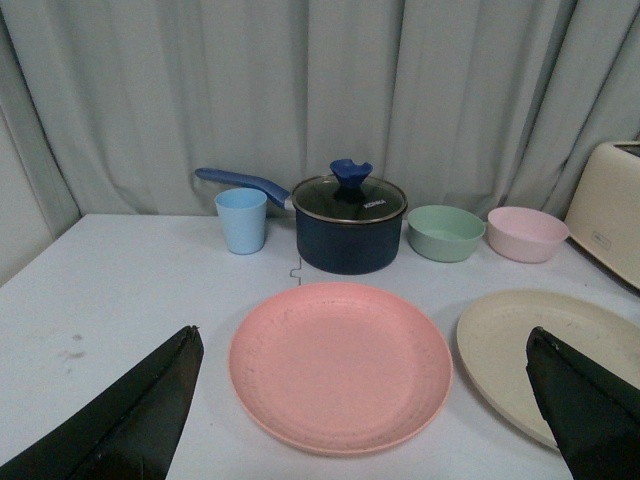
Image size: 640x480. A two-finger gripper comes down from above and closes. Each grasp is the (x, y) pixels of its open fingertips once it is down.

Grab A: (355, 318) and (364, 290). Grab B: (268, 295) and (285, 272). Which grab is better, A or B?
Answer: A

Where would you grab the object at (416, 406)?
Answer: [[376, 423], [407, 474]]

